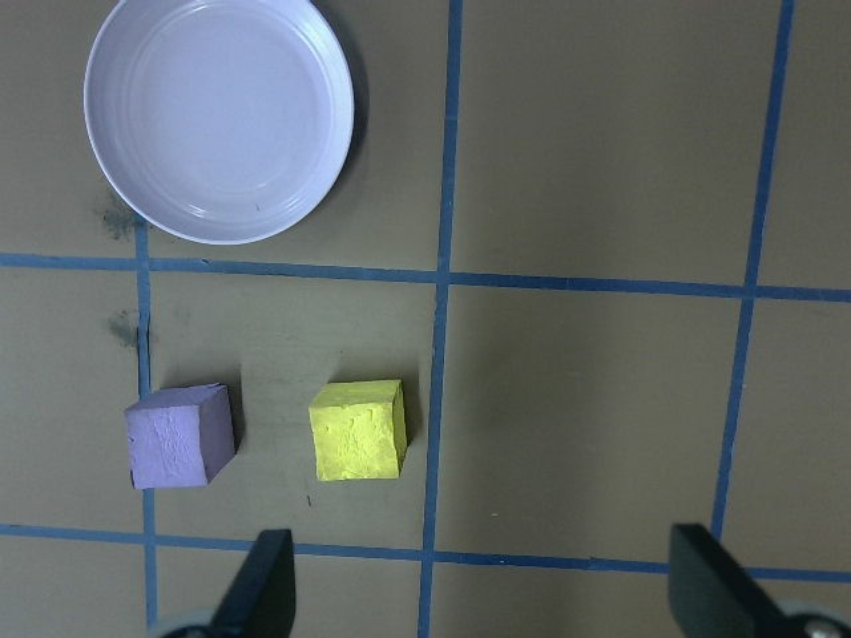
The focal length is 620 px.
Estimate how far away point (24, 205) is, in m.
0.484
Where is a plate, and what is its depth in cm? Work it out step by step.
Position in the image: (220, 103)
Endpoints: (87, 122), (351, 122)
Span in pixels = 351 − 87 = 264 px
Real span ≈ 19.3 cm
Distance = focal length × real span ÷ span in pixels = 620 × 19.3 ÷ 264 = 45.3 cm
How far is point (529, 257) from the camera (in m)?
0.480
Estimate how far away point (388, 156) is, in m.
0.470
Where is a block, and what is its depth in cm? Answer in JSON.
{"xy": [355, 418], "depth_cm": 44.3}
